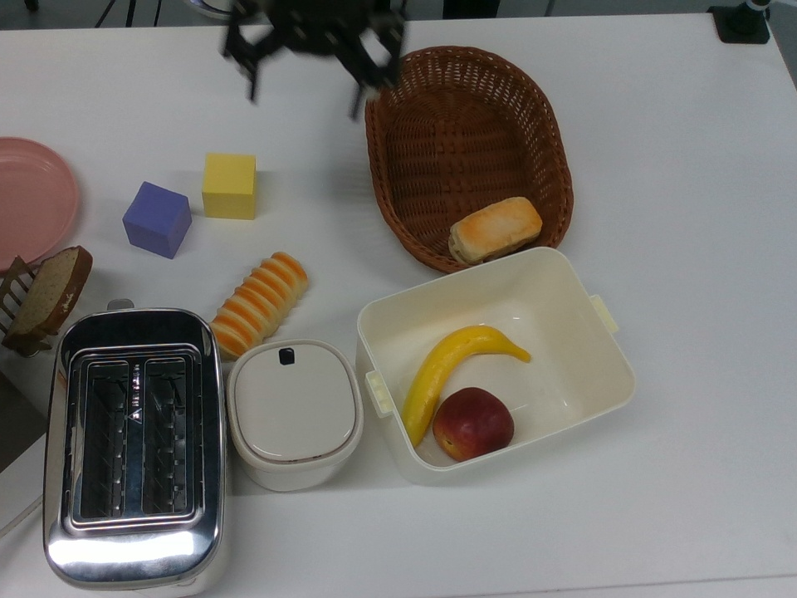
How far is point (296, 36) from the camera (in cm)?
58.7
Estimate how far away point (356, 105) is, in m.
0.646
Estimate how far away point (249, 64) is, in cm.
62.1
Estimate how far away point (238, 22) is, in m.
0.591
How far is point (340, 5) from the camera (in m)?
0.543
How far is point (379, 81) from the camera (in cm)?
62.6
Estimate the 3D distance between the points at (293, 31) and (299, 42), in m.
0.018
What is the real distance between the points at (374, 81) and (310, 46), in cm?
6.4
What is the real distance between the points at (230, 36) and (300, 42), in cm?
5.8
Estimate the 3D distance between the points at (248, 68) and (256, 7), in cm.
5.8
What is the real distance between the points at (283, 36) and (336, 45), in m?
0.043
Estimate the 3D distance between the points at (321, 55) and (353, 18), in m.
0.043
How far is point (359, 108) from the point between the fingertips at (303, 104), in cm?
5.2
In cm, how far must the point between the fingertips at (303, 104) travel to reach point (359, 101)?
5.5
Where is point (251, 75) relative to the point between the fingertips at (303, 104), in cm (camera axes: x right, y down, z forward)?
-4.5, -1.6, -3.1
